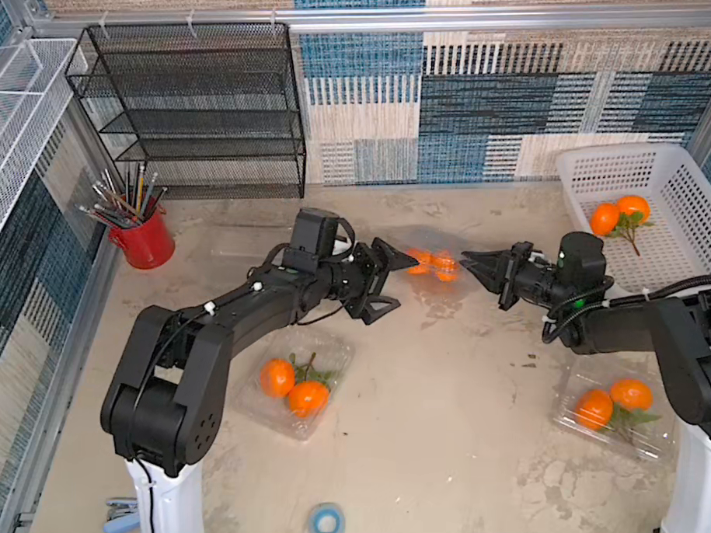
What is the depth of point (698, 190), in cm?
109.7
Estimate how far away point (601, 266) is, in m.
0.797
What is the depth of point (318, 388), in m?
0.881
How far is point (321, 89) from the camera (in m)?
1.097
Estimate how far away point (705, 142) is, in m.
1.173
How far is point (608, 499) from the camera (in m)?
0.842
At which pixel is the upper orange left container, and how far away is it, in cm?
(277, 373), 89.9 cm
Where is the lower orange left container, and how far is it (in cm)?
(306, 398), 88.0 cm
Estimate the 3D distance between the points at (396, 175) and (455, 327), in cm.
38.0
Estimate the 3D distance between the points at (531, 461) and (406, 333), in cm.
28.6
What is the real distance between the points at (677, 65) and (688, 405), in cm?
73.3
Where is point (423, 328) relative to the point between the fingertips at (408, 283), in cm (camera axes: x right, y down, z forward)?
3.1, 8.3, 8.0
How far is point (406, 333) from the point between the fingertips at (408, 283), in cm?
12.1
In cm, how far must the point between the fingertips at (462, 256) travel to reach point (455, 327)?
14.0
